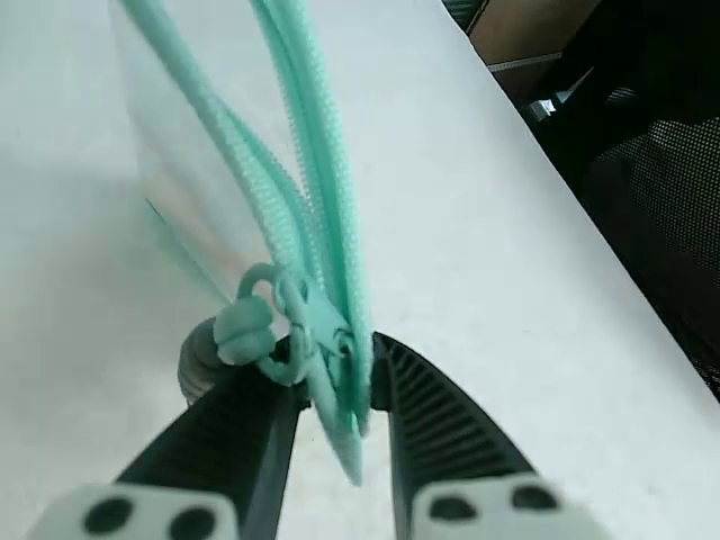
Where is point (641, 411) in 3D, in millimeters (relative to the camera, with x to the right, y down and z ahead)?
(200, 104, 377)

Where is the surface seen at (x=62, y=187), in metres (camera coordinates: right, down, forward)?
(-0.170, -0.046, 0.280)

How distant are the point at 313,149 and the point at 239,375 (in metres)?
0.05

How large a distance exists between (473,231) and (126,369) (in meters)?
0.25

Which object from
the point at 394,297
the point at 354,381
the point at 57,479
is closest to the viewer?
the point at 354,381

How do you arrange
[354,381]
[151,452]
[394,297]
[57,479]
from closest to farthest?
1. [151,452]
2. [354,381]
3. [57,479]
4. [394,297]

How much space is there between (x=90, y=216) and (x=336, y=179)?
228 mm

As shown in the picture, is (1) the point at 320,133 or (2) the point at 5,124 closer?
(1) the point at 320,133

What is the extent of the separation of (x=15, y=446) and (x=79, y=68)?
218 mm

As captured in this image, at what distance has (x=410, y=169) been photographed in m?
0.38

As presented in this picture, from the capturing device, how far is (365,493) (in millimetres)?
279

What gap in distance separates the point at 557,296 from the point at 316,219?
12.69 inches

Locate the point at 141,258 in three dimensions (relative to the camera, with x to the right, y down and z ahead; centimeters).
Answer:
(-12.8, -0.7, 28.2)

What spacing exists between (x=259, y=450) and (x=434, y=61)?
411mm

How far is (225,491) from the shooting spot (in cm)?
8.0

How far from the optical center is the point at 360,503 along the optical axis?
27.6 cm

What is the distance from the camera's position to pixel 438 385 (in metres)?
0.11

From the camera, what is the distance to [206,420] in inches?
3.82

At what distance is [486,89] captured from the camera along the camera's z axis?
447mm

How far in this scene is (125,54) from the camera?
31.7cm

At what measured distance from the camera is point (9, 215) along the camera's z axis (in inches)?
10.41

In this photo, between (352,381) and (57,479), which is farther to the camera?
(57,479)

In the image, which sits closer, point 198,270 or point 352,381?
point 352,381
